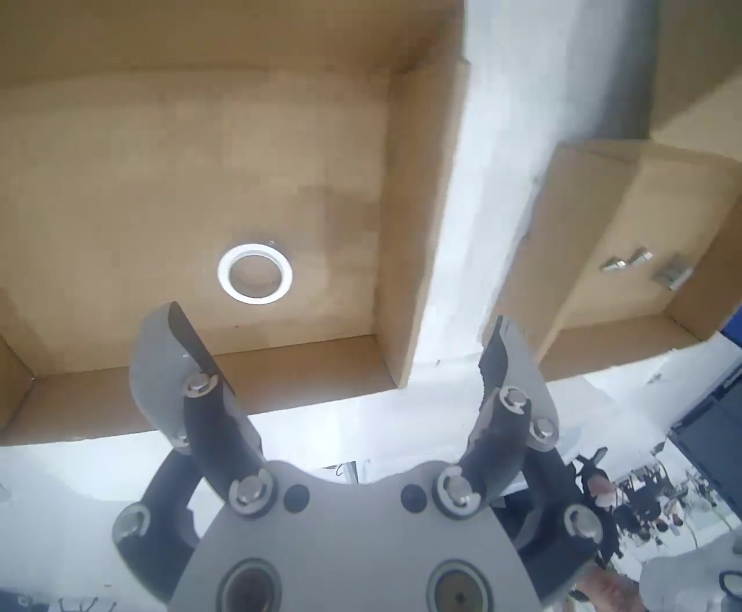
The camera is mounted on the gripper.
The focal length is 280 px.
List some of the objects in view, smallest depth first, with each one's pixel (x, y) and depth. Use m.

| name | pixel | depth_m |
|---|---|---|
| silver metal fitting | [454, 585] | 0.046 |
| silver metal fitting | [249, 496] | 0.057 |
| silver metal fitting | [456, 495] | 0.057 |
| silver metal fitting | [135, 519] | 0.066 |
| silver metal fitting | [198, 384] | 0.075 |
| silver metal fitting | [543, 429] | 0.078 |
| silver metal fitting | [513, 398] | 0.082 |
| cardboard box | [141, 142] | 0.149 |
| white ring | [226, 262] | 0.186 |

